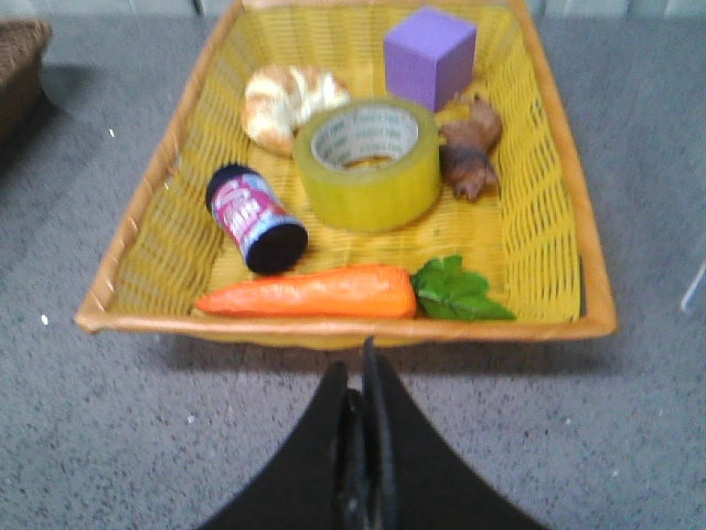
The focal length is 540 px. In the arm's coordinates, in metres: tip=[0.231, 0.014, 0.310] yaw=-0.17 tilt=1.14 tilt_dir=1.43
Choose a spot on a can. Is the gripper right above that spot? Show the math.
Can: pixel (270, 237)
Spot straight below the gripper: below the image
Error right in the image ≈ -0.066 m
Error up in the image ≈ 0.199 m
Image right, in the arm's axes = (cos(yaw), sin(yaw)) = (cos(-0.17), sin(-0.17)) = (0.986, -0.169)
Image up, in the arm's axes = (-sin(yaw), cos(yaw)) = (0.169, 0.986)
Move = error right * image right + error up * image up = -0.066 * (0.986, -0.169) + 0.199 * (0.169, 0.986) = (-0.031, 0.207) m
Goal = tip + move = (0.231, 0.014) + (-0.031, 0.207) = (0.200, 0.221) m
Length of the move = sqrt((-0.031)^2 + 0.207^2) = 0.209 m
Lined up (within 0.02 m)? 0.209 >= 0.02, so no
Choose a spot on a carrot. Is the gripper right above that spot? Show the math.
Carrot: pixel (368, 292)
Spot straight below the gripper: below the image
Error right in the image ≈ -0.002 m
Error up in the image ≈ 0.153 m
Image right, in the arm's axes = (cos(yaw), sin(yaw)) = (cos(-0.17), sin(-0.17)) = (0.986, -0.169)
Image up, in the arm's axes = (-sin(yaw), cos(yaw)) = (0.169, 0.986)
Move = error right * image right + error up * image up = -0.002 * (0.986, -0.169) + 0.153 * (0.169, 0.986) = (0.024, 0.151) m
Goal = tip + move = (0.231, 0.014) + (0.024, 0.151) = (0.255, 0.165) m
Length of the move = sqrt(0.024^2 + 0.151^2) = 0.153 m
Lined up (within 0.02 m)? 0.153 >= 0.02, so no
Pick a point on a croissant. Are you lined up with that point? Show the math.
Croissant: pixel (282, 94)
Spot straight below the gripper: below the image
Error right in the image ≈ -0.069 m
Error up in the image ≈ 0.362 m
Image right, in the arm's axes = (cos(yaw), sin(yaw)) = (cos(-0.17), sin(-0.17)) = (0.986, -0.169)
Image up, in the arm's axes = (-sin(yaw), cos(yaw)) = (0.169, 0.986)
Move = error right * image right + error up * image up = -0.069 * (0.986, -0.169) + 0.362 * (0.169, 0.986) = (-0.007, 0.369) m
Goal = tip + move = (0.231, 0.014) + (-0.007, 0.369) = (0.224, 0.383) m
Length of the move = sqrt((-0.007)^2 + 0.369^2) = 0.369 m
Lined up (within 0.02 m)? 0.369 >= 0.02, so no
